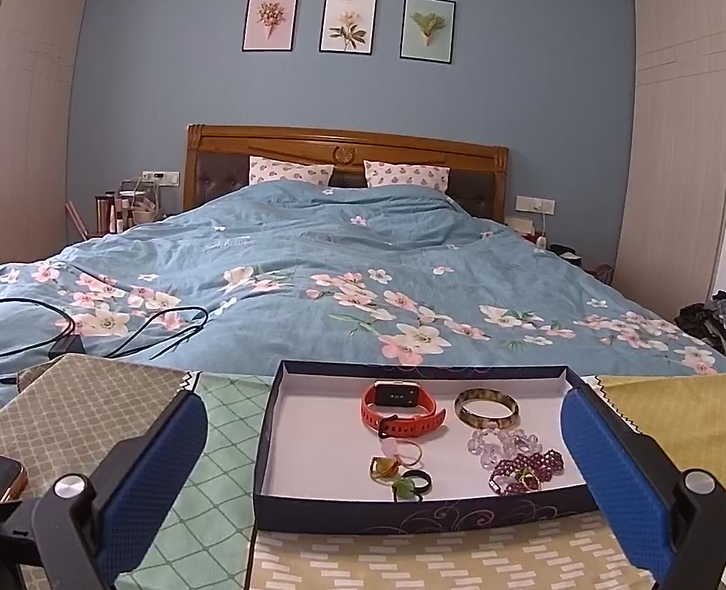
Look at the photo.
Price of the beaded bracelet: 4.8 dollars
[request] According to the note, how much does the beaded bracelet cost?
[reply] The beaded bracelet costs 4.8 dollars.
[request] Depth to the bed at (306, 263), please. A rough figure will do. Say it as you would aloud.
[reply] one hundred centimetres
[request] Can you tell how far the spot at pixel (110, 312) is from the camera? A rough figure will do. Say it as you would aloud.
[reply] seventy-eight centimetres
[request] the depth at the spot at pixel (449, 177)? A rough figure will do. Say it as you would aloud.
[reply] two hundred twenty-five centimetres
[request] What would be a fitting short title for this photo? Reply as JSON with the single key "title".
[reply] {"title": "Accessories in a Shallow Box at the Foot of a Bed"}
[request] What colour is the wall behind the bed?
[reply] The wall behind the bed is greyish blue.
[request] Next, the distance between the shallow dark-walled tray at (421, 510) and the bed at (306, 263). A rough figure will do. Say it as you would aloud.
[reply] eighty centimetres
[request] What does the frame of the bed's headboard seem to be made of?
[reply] Brown wood
